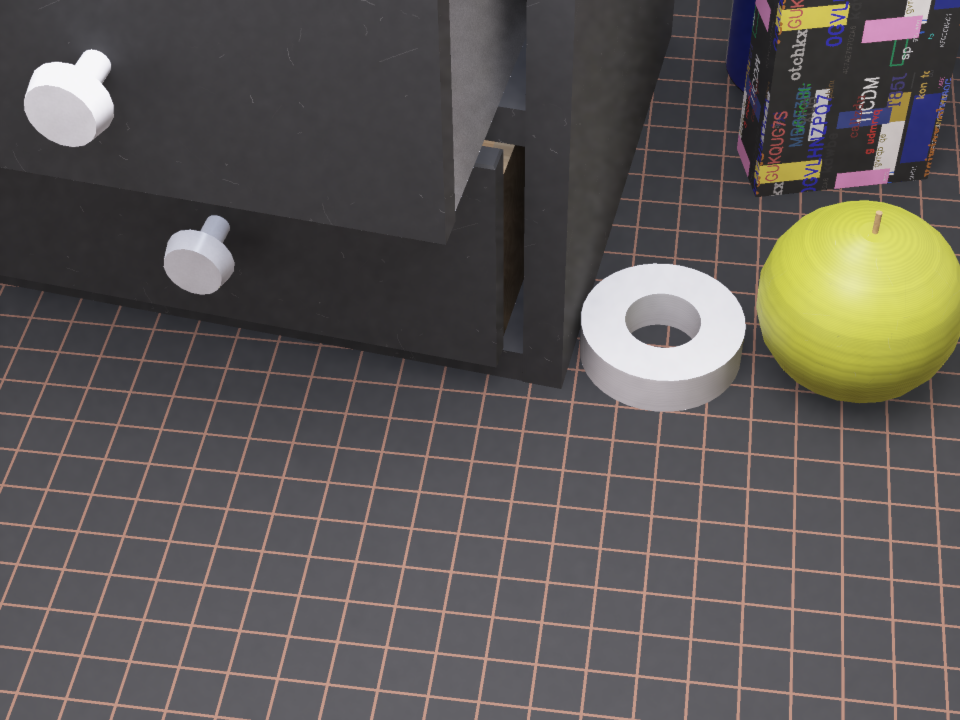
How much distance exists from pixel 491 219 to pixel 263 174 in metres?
0.11

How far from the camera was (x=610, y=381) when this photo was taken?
2.324 feet

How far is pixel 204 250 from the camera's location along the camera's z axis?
0.66 metres

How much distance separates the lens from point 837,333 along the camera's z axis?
662 millimetres

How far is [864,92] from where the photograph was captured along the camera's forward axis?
76.1 cm

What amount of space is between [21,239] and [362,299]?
5.94 inches

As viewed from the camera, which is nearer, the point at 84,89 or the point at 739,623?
the point at 84,89

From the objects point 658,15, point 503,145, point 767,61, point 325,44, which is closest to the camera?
point 325,44

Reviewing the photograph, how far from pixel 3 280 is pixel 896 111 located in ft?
1.34

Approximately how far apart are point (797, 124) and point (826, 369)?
0.479 ft

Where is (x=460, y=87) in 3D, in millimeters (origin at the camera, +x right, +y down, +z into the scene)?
(-6, -88, 553)

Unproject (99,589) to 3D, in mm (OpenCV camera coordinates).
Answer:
(-145, 87, 651)

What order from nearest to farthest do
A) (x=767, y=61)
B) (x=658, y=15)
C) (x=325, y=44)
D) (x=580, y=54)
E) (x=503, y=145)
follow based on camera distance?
(x=325, y=44) < (x=580, y=54) < (x=503, y=145) < (x=767, y=61) < (x=658, y=15)

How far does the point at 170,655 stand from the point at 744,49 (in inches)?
16.05

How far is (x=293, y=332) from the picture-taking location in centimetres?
73.7

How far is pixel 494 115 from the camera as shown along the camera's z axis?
2.038 ft

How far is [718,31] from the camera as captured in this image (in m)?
0.89

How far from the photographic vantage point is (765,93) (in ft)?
2.50

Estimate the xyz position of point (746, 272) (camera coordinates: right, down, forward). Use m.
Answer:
(0.119, -0.039, 0.765)

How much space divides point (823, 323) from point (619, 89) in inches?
5.50

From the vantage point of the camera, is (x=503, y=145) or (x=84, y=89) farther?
(x=503, y=145)

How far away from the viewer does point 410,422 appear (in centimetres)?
70.6
